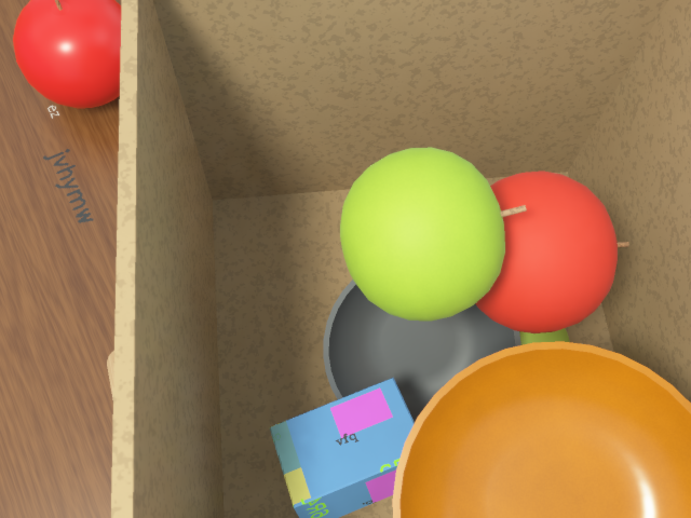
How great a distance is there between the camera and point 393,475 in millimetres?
351

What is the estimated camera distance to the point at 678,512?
303 mm

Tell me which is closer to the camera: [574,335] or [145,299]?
[145,299]

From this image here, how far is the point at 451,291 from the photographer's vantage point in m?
0.285

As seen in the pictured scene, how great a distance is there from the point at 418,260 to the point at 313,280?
210mm

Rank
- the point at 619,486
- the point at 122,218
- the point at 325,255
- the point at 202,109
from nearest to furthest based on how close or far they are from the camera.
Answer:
the point at 122,218
the point at 619,486
the point at 202,109
the point at 325,255

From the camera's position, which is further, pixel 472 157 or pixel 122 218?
pixel 472 157

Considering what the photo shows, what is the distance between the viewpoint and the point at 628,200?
1.405ft

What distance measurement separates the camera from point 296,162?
47.0 cm

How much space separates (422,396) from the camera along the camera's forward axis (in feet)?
1.367

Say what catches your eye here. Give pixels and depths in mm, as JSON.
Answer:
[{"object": "box", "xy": [343, 451], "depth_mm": 354}]

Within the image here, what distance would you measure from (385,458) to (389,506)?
9.3 centimetres

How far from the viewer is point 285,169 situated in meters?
0.477

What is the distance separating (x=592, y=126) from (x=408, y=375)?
0.648 feet

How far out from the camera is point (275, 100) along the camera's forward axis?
1.340 ft

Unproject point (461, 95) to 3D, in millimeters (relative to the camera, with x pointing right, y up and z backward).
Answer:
(66, 93, -422)

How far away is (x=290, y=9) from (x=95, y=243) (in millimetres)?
229

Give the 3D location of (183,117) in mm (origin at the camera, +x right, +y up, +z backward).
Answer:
(-87, 76, -395)
